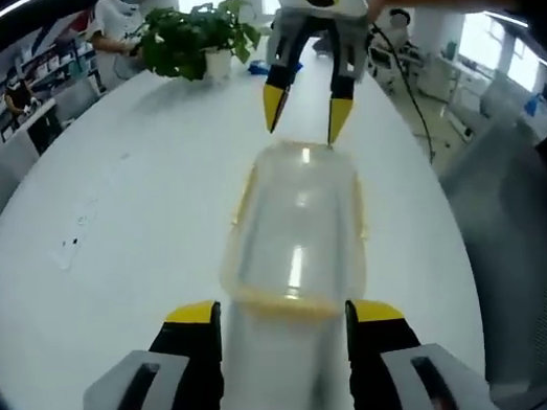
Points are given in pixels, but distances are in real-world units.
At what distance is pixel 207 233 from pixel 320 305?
0.155m

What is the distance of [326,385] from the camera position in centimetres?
14.9

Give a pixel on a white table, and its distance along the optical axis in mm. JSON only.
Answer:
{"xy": [130, 230], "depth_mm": 266}

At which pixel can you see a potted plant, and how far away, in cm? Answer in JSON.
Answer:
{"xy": [191, 39], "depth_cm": 41.9}

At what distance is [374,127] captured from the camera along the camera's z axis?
419 mm

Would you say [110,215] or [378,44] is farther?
[378,44]

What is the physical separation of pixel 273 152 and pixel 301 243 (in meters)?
0.173

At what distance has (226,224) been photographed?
271 mm

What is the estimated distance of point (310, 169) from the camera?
13.04 inches

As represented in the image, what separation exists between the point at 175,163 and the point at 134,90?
673mm

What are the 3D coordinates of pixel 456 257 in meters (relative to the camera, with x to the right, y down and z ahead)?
(0.247, 0.075, 0.219)

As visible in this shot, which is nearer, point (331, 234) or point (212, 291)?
point (212, 291)

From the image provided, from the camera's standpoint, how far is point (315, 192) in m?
0.300

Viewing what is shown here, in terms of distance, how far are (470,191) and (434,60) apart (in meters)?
3.523

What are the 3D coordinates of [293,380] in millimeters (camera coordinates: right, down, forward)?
(16, 161, 156)

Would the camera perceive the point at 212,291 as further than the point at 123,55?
No

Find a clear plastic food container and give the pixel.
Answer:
(295,230)

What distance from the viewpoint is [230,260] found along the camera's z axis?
0.239 metres

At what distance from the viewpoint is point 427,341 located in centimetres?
16.0

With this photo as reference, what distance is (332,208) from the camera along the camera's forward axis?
282 millimetres
